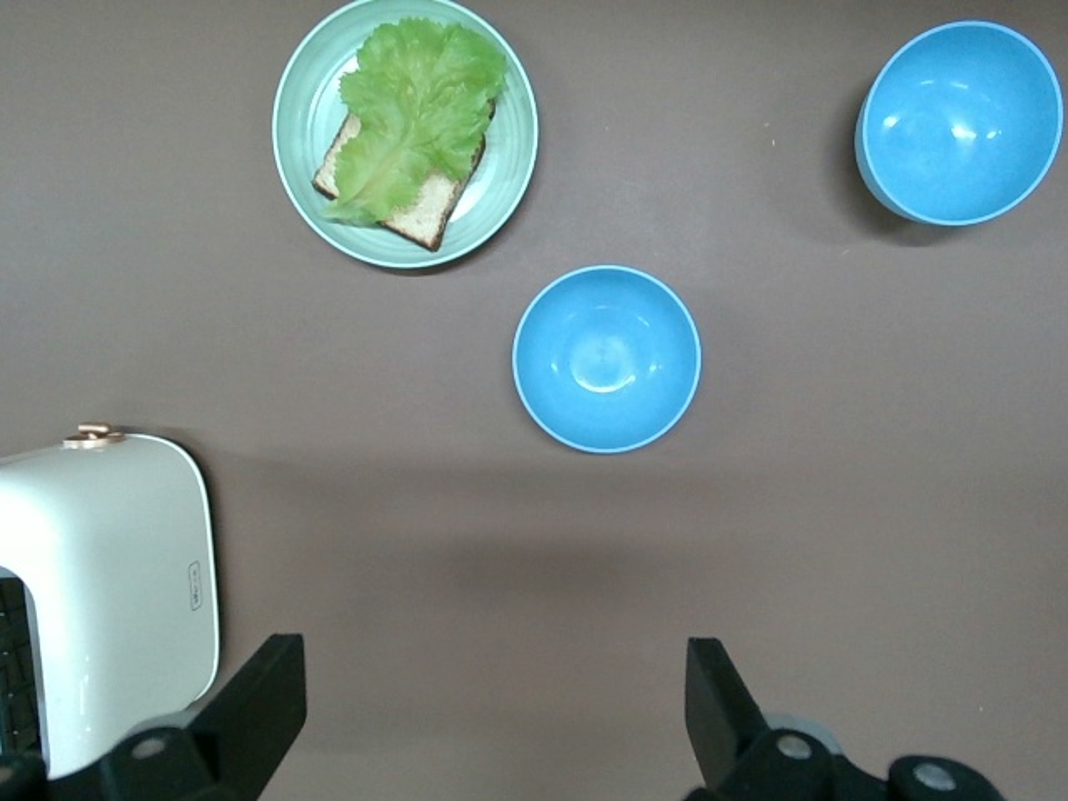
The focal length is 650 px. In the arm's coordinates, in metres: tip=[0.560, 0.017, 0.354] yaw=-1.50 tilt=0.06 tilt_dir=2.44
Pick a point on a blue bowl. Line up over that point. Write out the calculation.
Blue bowl: at (606, 351)
Spot straight below the gripper: (544, 433)
Error right in the picture ≈ 0.048 m
Error up in the picture ≈ 0.058 m
Picture right, in the arm's axes = (cos(yaw), sin(yaw)) = (cos(-1.50), sin(-1.50)) = (0.071, -0.997)
Picture up, in the arm's axes = (-sin(yaw), cos(yaw)) = (0.997, 0.071)
Move = error right × picture right + error up × picture up = 0.048 × (0.071, -0.997) + 0.058 × (0.997, 0.071) = (0.061, -0.044) m
Target = tip + move = (0.560, 0.017) + (0.061, -0.044) = (0.621, -0.027) m
Length of the move = √(0.061² + (-0.044)²) = 0.075 m
Already lined up (within 0.02 m)? 0.075 ≥ 0.02, so no
